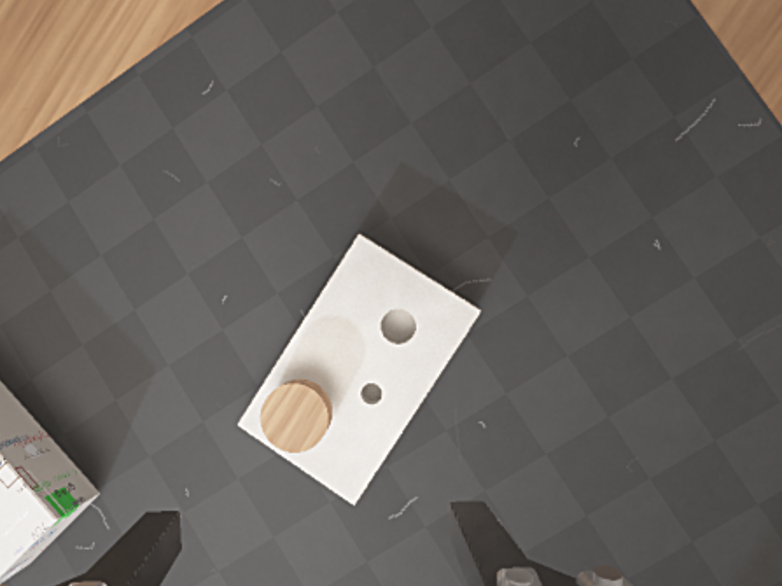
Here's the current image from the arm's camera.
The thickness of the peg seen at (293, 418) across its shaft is 3 cm.
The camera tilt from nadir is 2 deg.
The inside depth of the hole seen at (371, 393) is 1 cm.
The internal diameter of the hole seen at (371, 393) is 1 cm.
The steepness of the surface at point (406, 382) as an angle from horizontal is 0 deg.
